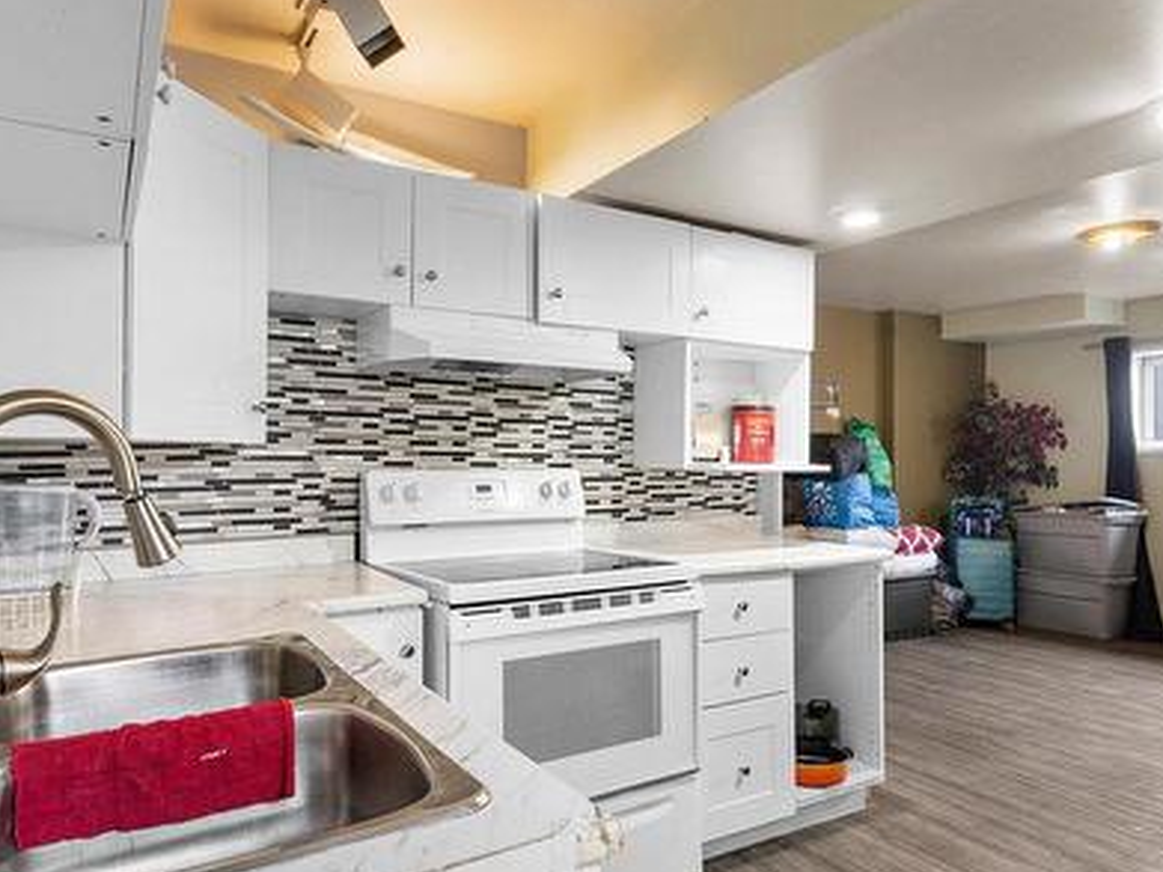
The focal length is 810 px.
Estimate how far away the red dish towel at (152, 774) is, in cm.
86.9
